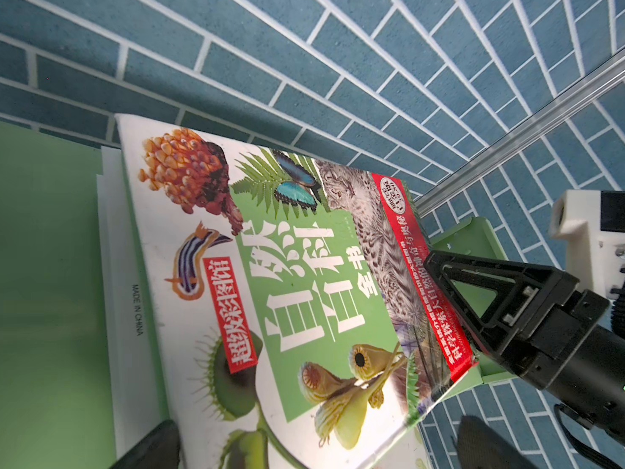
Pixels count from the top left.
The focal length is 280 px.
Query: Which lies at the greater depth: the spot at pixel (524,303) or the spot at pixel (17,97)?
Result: The spot at pixel (17,97)
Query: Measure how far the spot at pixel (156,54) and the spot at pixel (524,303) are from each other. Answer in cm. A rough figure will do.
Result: 37 centimetres
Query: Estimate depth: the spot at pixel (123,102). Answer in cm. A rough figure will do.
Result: 32 centimetres
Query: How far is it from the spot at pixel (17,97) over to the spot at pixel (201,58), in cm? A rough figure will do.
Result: 18 centimetres
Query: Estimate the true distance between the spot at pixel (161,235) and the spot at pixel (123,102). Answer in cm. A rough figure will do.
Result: 28 centimetres
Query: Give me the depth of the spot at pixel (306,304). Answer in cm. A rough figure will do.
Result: 15 centimetres
